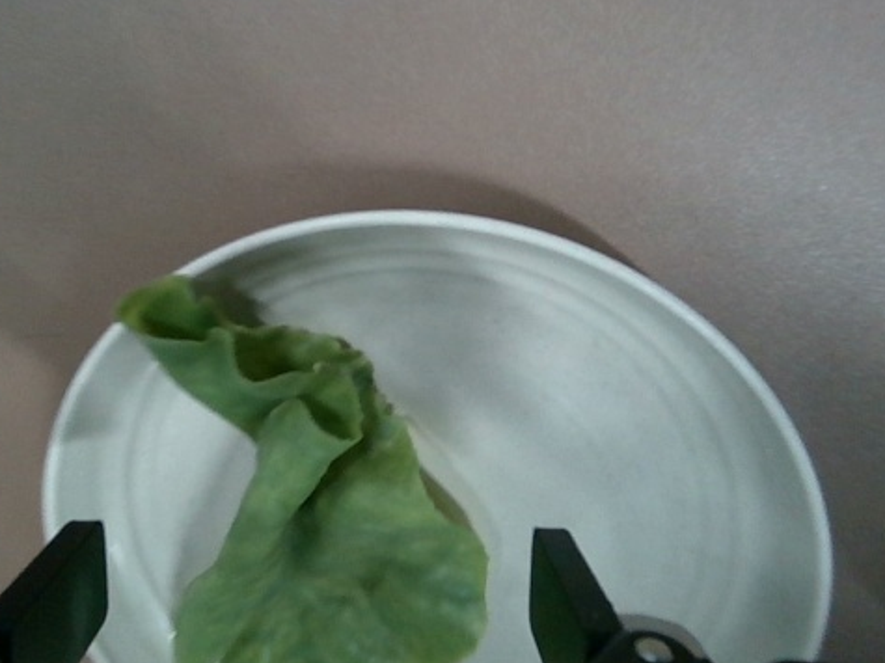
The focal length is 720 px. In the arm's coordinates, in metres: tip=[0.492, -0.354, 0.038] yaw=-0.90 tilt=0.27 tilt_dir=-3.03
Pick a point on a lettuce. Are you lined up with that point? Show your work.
Lettuce: at (323, 524)
Spot straight below the gripper: (328, 535)
Error right in the picture: about -0.001 m
Error up in the picture: about 0.003 m
Picture right, in the arm's axes = (cos(yaw), sin(yaw)) = (cos(-0.90), sin(-0.90)) = (0.622, -0.783)
Picture up, in the arm's axes = (-sin(yaw), cos(yaw)) = (0.783, 0.622)
Move = error right * picture right + error up * picture up = -0.001 * (0.622, -0.783) + 0.003 * (0.783, 0.622) = (0.002, 0.003) m
Goal = tip + move = (0.492, -0.354) + (0.002, 0.003) = (0.494, -0.351) m
Length of the move = sqrt(0.002^2 + 0.003^2) = 0.004 m
Lined up (within 0.02 m)? 0.004 < 0.02, so yes
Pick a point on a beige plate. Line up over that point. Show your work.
Beige plate: at (658, 431)
Spot straight below the gripper: (328, 535)
Error right in the picture: about 0.080 m
Error up in the picture: about 0.019 m
Picture right, in the arm's axes = (cos(yaw), sin(yaw)) = (cos(-0.90), sin(-0.90)) = (0.622, -0.783)
Picture up, in the arm's axes = (-sin(yaw), cos(yaw)) = (0.783, 0.622)
Move = error right * picture right + error up * picture up = 0.080 * (0.622, -0.783) + 0.019 * (0.783, 0.622) = (0.065, -0.051) m
Goal = tip + move = (0.492, -0.354) + (0.065, -0.051) = (0.557, -0.405) m
Length of the move = sqrt(0.065^2 + (-0.051)^2) = 0.083 m
Lined up before the move (within 0.02 m)? 0.083 >= 0.02, so no
